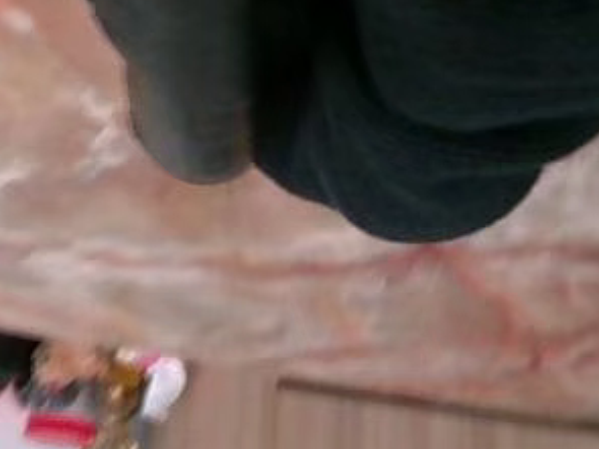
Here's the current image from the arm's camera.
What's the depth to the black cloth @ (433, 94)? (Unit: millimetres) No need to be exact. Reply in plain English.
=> 67 mm.
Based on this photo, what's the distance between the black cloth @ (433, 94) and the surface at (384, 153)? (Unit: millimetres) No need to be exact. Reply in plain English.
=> 11 mm or so.
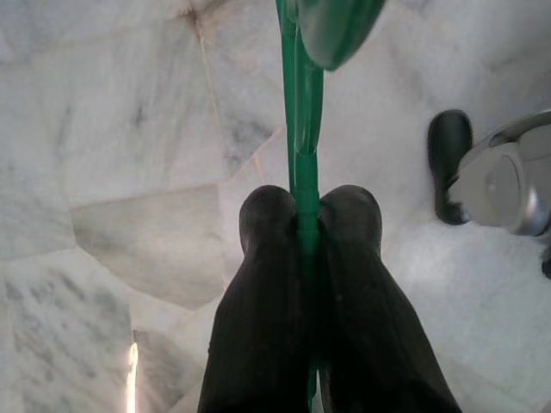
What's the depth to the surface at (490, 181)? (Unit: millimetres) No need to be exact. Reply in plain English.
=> 396 mm.
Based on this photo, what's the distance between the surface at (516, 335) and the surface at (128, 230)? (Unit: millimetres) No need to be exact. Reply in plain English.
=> 764 mm or so.
